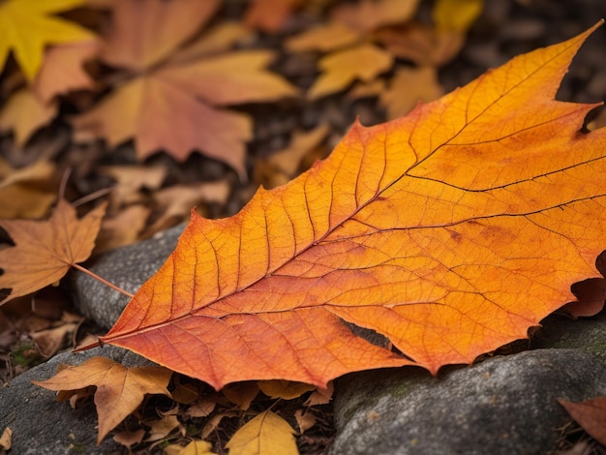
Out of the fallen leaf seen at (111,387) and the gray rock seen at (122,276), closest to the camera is the fallen leaf.
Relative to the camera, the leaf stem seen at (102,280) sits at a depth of 459 millimeters.
